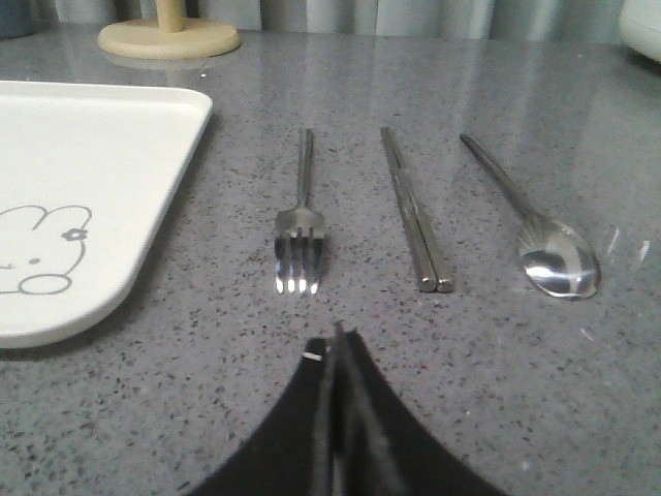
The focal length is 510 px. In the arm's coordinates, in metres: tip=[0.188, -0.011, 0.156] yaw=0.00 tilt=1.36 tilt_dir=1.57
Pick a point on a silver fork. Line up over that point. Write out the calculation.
Silver fork: at (301, 221)
Going straight down, the gripper lands: below the image
Offset right in the image ≈ -0.016 m
Offset up in the image ≈ 0.128 m
Image right, in the arm's axes = (cos(yaw), sin(yaw)) = (cos(0.00), sin(0.00)) = (1.000, 0.000)
Image up, in the arm's axes = (-sin(yaw), cos(yaw)) = (0.000, 1.000)
Move = offset right × image right + offset up × image up = -0.016 × (1.000, 0.000) + 0.128 × (0.000, 1.000) = (-0.016, 0.128) m
New position = tip + move = (0.188, -0.011) + (-0.016, 0.128) = (0.172, 0.117) m
Length of the move = √((-0.016)² + 0.128²) = 0.129 m
Lined up before moving (within 0.02 m)? 0.129 ≥ 0.02, so no
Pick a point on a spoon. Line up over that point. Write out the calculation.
Spoon: at (537, 228)
Going straight down, the gripper lands: below the image
Offset right in the image ≈ 0.106 m
Offset up in the image ≈ 0.147 m
Image right, in the arm's axes = (cos(yaw), sin(yaw)) = (cos(0.00), sin(0.00)) = (1.000, 0.000)
Image up, in the arm's axes = (-sin(yaw), cos(yaw)) = (0.000, 1.000)
Move = offset right × image right + offset up × image up = 0.106 × (1.000, 0.000) + 0.147 × (0.000, 1.000) = (0.106, 0.147) m
New position = tip + move = (0.188, -0.011) + (0.106, 0.147) = (0.294, 0.136) m
Length of the move = √(0.106² + 0.147²) = 0.181 m
Lined up before moving (within 0.02 m)? 0.181 ≥ 0.02, so no
